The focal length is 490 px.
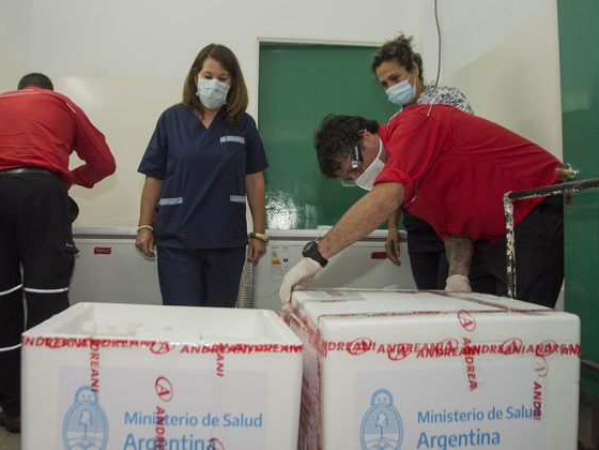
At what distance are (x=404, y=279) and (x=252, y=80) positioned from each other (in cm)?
119

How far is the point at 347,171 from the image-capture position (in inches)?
49.7

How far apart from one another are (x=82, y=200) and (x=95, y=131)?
2.59 feet

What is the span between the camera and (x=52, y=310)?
1361 millimetres

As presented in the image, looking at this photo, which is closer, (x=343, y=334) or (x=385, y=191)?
(x=343, y=334)

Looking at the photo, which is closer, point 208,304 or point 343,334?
point 343,334

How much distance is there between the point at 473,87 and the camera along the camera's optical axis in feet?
6.78

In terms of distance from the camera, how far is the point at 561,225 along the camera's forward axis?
1226 millimetres

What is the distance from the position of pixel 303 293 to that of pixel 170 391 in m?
0.39

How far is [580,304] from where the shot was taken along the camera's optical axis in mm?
1271

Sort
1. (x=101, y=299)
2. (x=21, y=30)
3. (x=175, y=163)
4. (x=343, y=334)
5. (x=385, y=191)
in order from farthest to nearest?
(x=21, y=30) > (x=101, y=299) > (x=175, y=163) > (x=385, y=191) > (x=343, y=334)

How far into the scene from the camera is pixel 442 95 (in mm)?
1629

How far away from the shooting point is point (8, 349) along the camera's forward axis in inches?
55.9

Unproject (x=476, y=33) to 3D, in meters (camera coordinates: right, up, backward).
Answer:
(0.71, 0.77, -2.03)

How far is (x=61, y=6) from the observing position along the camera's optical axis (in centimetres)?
226

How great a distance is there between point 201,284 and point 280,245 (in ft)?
1.55

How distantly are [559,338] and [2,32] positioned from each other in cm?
230

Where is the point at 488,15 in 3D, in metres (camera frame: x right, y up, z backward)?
(0.72, 0.81, -1.94)

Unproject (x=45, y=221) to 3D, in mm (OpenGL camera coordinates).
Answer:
(-723, 11, -1338)

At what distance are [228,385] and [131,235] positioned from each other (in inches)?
51.1

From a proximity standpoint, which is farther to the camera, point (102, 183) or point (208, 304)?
point (102, 183)

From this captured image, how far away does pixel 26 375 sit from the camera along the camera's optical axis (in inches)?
22.2

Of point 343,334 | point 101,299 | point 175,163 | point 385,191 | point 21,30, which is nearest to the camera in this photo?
point 343,334
